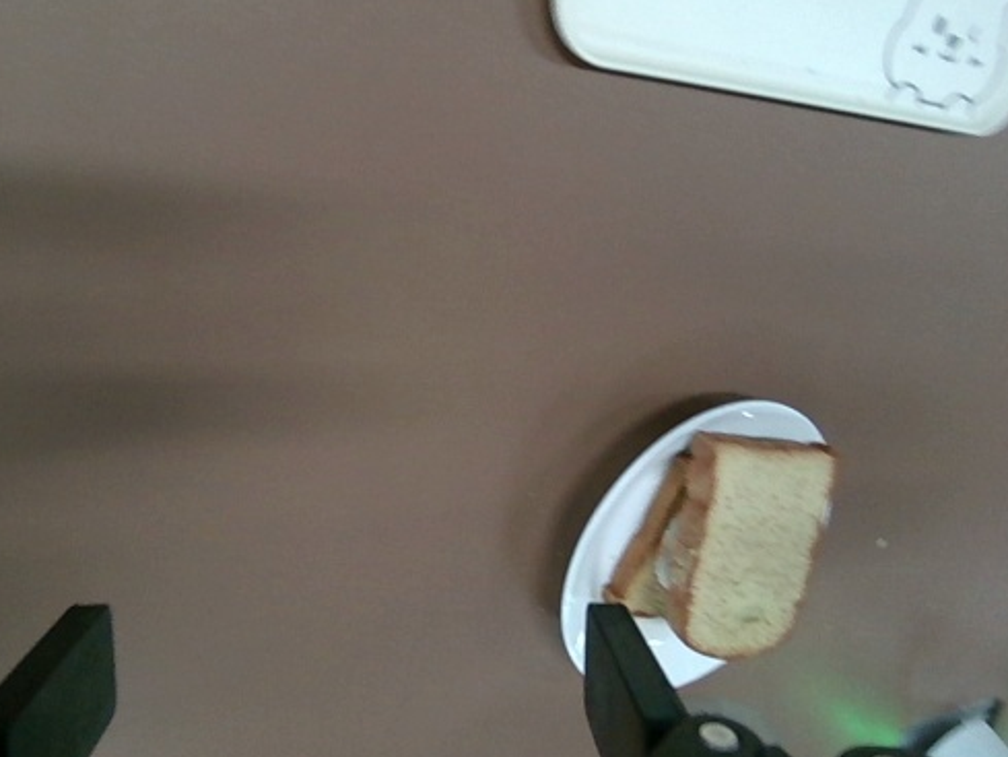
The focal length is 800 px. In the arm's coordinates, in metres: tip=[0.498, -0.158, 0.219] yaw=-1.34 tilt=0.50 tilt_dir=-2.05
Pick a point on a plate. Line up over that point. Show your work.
Plate: pixel (598, 574)
Where the gripper would land: (183, 280)
Error right in the picture ≈ 0.237 m
Error up in the picture ≈ -0.244 m
Picture right, in the arm's axes = (cos(yaw), sin(yaw)) = (cos(-1.34), sin(-1.34)) = (0.229, -0.973)
Picture up, in the arm's axes = (-sin(yaw), cos(yaw)) = (0.973, 0.229)
Move = error right · picture right + error up · picture up = 0.237 · (0.229, -0.973) + (-0.244) · (0.973, 0.229) = (-0.183, -0.286) m
Goal = tip + move = (0.498, -0.158) + (-0.183, -0.286) = (0.315, -0.444) m
Length of the move = √((-0.183)² + (-0.286)²) = 0.340 m
Lined up already (within 0.02 m)? 0.340 ≥ 0.02, so no
